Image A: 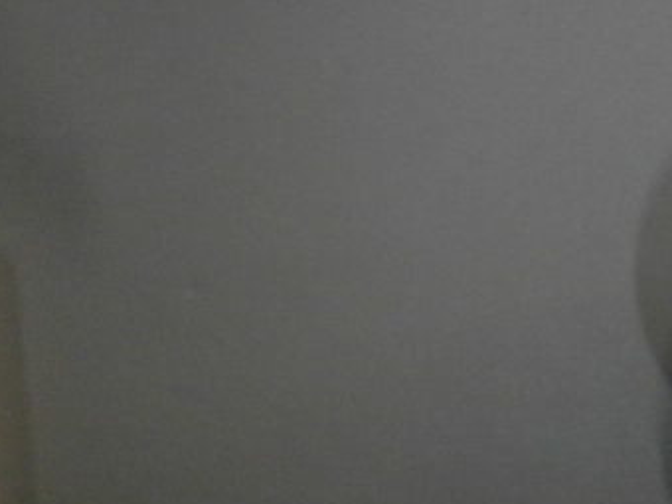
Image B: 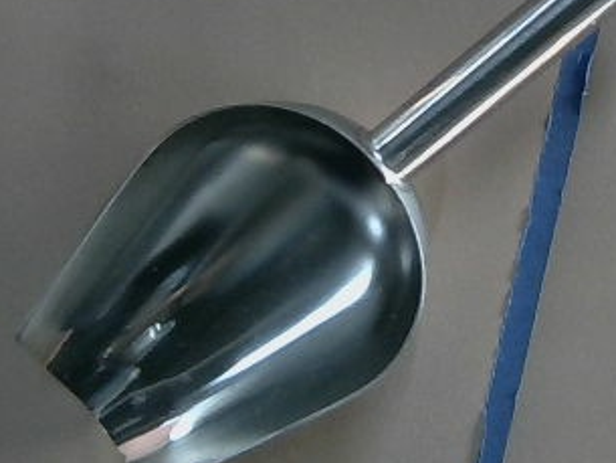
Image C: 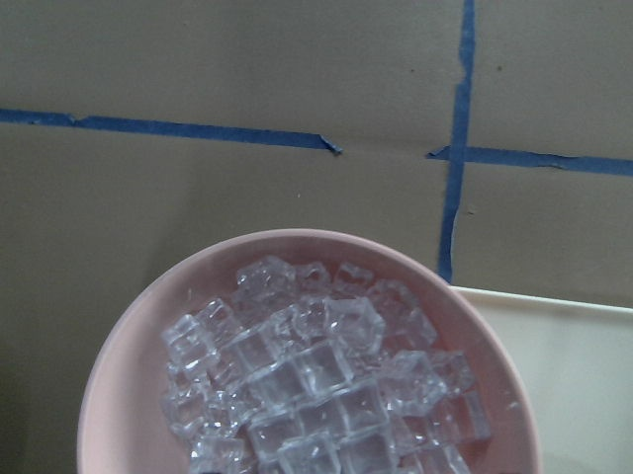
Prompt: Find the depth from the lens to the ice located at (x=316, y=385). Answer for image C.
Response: About 0.234 metres

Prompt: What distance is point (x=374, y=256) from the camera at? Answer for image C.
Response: About 0.226 metres

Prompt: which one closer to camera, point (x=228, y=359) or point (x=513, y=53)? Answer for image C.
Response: Point (x=228, y=359)

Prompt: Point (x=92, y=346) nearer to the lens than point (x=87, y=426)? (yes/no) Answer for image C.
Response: No

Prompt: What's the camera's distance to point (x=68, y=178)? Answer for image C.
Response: About 0.328 metres

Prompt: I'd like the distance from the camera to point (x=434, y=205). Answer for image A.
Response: About 0.321 metres

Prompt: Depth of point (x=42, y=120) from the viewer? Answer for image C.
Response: About 0.333 metres

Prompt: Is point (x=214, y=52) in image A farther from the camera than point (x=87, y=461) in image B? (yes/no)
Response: No

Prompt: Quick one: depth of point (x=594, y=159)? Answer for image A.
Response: About 0.329 metres

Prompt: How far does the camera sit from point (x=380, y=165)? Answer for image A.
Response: About 0.317 metres

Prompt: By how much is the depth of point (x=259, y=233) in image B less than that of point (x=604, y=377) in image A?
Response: 0.044 metres

